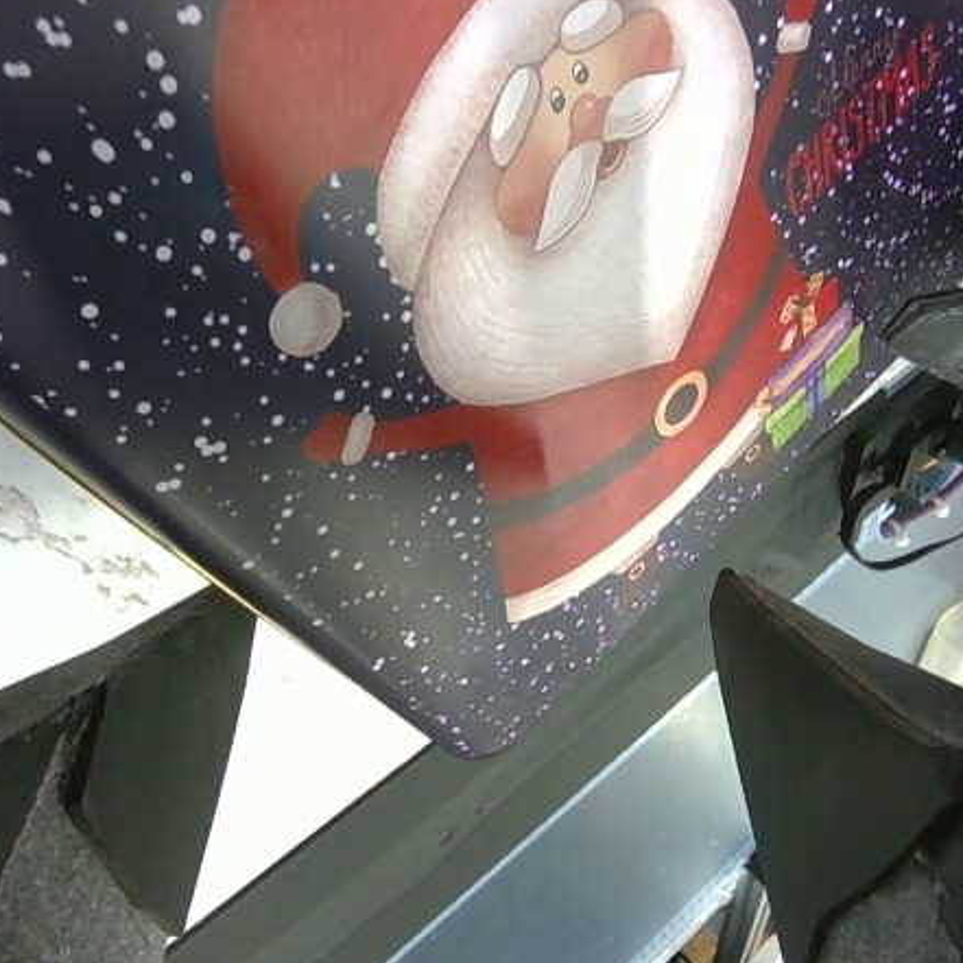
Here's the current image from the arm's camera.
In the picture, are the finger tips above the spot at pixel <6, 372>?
No.
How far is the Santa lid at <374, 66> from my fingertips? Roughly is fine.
88 mm.
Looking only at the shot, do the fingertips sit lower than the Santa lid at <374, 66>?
Yes.
